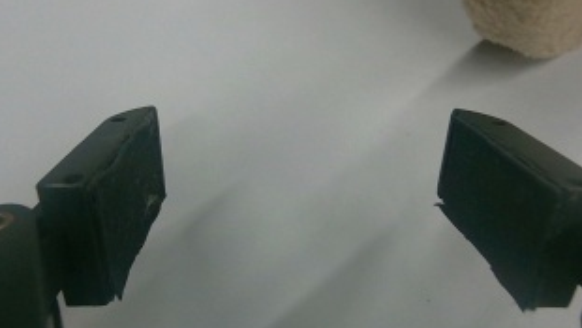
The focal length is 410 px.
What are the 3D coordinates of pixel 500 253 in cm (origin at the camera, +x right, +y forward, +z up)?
(4.5, 8.9, -1.9)

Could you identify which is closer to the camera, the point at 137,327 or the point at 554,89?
the point at 137,327

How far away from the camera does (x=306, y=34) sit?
0.599 ft

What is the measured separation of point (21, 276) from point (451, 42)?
0.617 feet

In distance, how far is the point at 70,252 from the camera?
0.07 metres

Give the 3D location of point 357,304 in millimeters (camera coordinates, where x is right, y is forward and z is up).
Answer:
(21, 129, -44)

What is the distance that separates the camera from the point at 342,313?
12.7cm

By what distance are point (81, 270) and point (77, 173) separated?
1.8 centimetres

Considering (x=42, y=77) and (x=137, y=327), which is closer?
(x=137, y=327)

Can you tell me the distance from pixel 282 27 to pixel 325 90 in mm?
40

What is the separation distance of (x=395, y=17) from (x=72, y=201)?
0.556 feet

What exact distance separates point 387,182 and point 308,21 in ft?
0.28

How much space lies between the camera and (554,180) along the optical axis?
7.7 cm

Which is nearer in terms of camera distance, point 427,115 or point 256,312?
point 256,312

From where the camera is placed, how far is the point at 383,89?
0.565 ft

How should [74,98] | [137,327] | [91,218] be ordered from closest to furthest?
[91,218]
[137,327]
[74,98]

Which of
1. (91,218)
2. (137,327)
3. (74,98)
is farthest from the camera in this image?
(74,98)

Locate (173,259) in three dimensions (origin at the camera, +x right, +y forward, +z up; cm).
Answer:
(-3.7, 12.9, -3.0)

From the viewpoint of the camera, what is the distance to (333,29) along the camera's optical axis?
186 mm

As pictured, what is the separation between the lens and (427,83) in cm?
17.6

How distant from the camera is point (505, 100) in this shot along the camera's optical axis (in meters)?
0.17

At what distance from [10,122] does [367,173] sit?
0.13m

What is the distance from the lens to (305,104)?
16.4 centimetres
